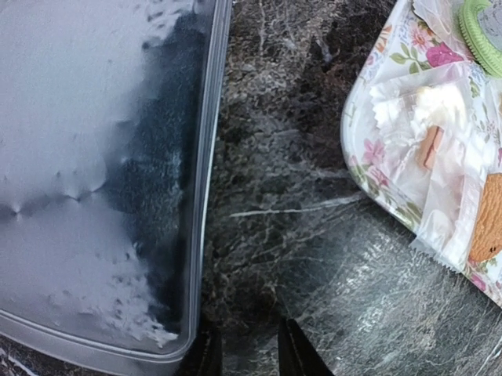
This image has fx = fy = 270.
**Question:** Which side border of the image, right or left, has less space between it and the flowery tray near [406, 48]?
**Answer:** right

**Question:** Could the gripper sweep through the whole left half of the photo and hit the lid near [110, 84]?
**Answer:** yes

**Question:** If a curtain were drawn across the photo starting from the left edge, would the flowery tray near [406, 48] be hidden before the centre is?
**Answer:** no

